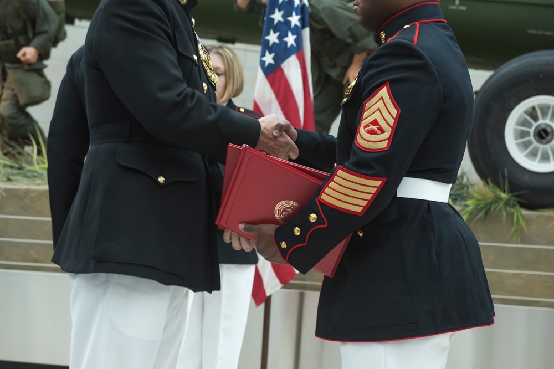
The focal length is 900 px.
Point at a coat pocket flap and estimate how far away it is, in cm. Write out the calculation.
Position in the image: (160, 162)
Endpoints: (118, 152), (199, 170)
Size in pixels = √((199 - 118)² + (170 - 152)²) = 83 px
Physical size ≈ 17.1 cm
Depth = focal length · physical size / size in pixels = 900 · 17.1 / 83 = 185.4 cm
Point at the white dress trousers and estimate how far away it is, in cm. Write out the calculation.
Position in the image: (219, 321)
Endpoints: (198, 368), (243, 265)
Size in pixels = √((243 - 198)² + (368 - 265)²) = 112 px
Physical size ≈ 36.2 cm
Depth = focal length · physical size / size in pixels = 900 · 36.2 / 112 = 290.9 cm
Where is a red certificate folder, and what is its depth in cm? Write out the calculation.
Position in the image: (268, 195)
Endpoints: (225, 164), (344, 248)
Size in pixels = √((344 - 225)² + (248 - 164)²) = 146 px
Physical size ≈ 29.7 cm
Depth = focal length · physical size / size in pixels = 900 · 29.7 / 146 = 183.1 cm
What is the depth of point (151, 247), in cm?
182.0
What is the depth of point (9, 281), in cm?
358.2
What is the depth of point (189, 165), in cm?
190.2
